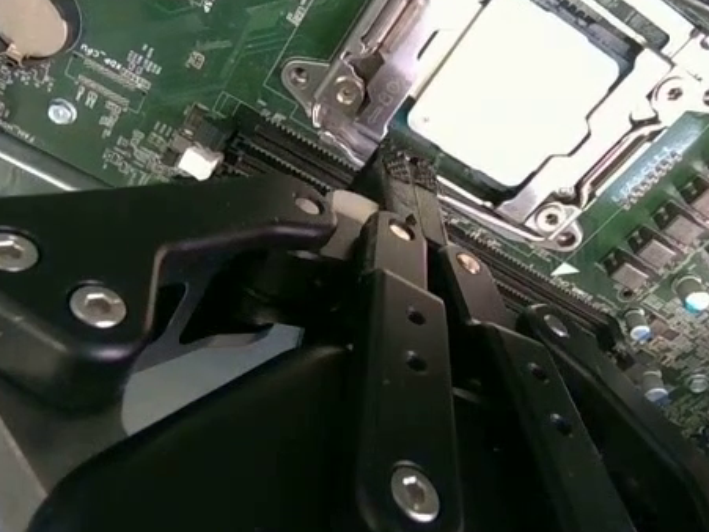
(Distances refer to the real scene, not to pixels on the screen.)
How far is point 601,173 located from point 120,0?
136mm

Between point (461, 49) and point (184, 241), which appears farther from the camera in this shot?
point (461, 49)

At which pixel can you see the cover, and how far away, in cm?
(379,38), 15.0 cm

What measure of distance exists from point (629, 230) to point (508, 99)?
0.062 meters

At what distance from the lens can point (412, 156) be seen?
15.7cm

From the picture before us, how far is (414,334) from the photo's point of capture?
3.49 inches

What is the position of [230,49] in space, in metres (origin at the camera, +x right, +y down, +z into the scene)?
(-0.033, -0.057, 0.160)

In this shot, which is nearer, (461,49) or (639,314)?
(461,49)

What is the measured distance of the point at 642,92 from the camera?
0.154 meters

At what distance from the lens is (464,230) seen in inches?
7.55

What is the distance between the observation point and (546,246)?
192 millimetres

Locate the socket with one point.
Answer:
(701,101)

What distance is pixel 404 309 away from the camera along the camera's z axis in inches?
3.66

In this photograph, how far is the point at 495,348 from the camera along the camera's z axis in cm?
9.7

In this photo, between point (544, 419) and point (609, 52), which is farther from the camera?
point (609, 52)

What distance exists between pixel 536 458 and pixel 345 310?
0.037 m

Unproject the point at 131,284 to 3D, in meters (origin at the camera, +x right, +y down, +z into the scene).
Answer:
(-0.027, 0.002, 0.075)

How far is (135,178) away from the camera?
0.187 m

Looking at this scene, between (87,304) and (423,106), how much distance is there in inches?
4.36

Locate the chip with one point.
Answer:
(522, 84)
